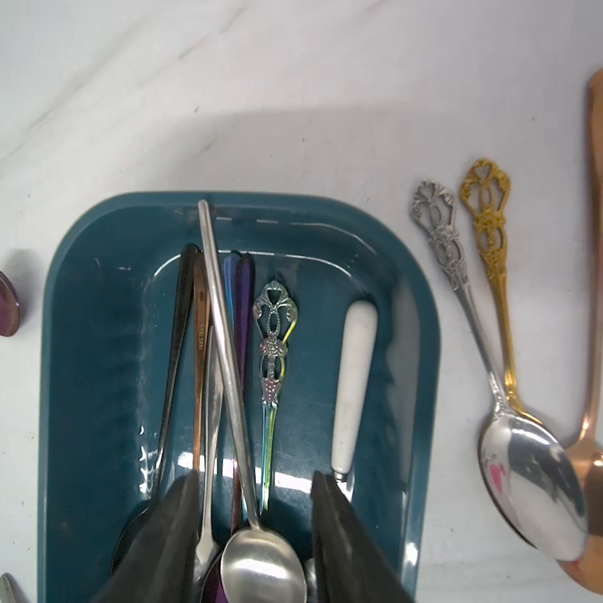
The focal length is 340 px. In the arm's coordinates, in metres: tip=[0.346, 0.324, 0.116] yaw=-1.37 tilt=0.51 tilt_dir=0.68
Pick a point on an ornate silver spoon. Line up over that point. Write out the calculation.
Ornate silver spoon: at (515, 444)
Spot straight below the gripper: (300, 395)
Gap right in the image: about 0.101 m
Gap up in the image: about -0.011 m
Image right, in the arm's axes = (cos(yaw), sin(yaw)) = (cos(-1.37), sin(-1.37)) = (0.199, -0.980)
Image up, in the arm's axes = (-sin(yaw), cos(yaw)) = (0.980, 0.199)
Move = gap right * image right + gap up * image up = 0.101 * (0.199, -0.980) + (-0.011) * (0.980, 0.199) = (0.009, -0.101) m
Goal = tip + move = (0.346, 0.324) + (0.009, -0.101) = (0.355, 0.223) m
Distance to move = sqrt(0.009^2 + (-0.101)^2) = 0.101 m
Already lined up (within 0.02 m)? 0.101 >= 0.02, so no
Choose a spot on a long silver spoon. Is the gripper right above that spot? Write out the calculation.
Long silver spoon: at (229, 365)
Spot straight below the gripper: (300, 395)
Gap right in the image: about -0.027 m
Gap up in the image: about 0.022 m
Image right, in the arm's axes = (cos(yaw), sin(yaw)) = (cos(-1.37), sin(-1.37)) = (0.199, -0.980)
Image up, in the arm's axes = (-sin(yaw), cos(yaw)) = (0.980, 0.199)
Move = gap right * image right + gap up * image up = -0.027 * (0.199, -0.980) + 0.022 * (0.980, 0.199) = (0.016, 0.031) m
Goal = tip + move = (0.346, 0.324) + (0.016, 0.031) = (0.362, 0.355) m
Distance to move = sqrt(0.016^2 + 0.031^2) = 0.035 m
Lined up (within 0.02 m)? 0.035 >= 0.02, so no
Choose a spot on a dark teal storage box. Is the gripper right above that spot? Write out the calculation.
Dark teal storage box: at (78, 365)
Spot straight below the gripper: (300, 395)
Gap right in the image: about -0.104 m
Gap up in the image: about 0.019 m
Image right, in the arm's axes = (cos(yaw), sin(yaw)) = (cos(-1.37), sin(-1.37)) = (0.199, -0.980)
Image up, in the arm's axes = (-sin(yaw), cos(yaw)) = (0.980, 0.199)
Move = gap right * image right + gap up * image up = -0.104 * (0.199, -0.980) + 0.019 * (0.980, 0.199) = (-0.002, 0.106) m
Goal = tip + move = (0.346, 0.324) + (-0.002, 0.106) = (0.344, 0.430) m
Distance to move = sqrt((-0.002)^2 + 0.106^2) = 0.106 m
Lined up (within 0.02 m)? 0.106 >= 0.02, so no
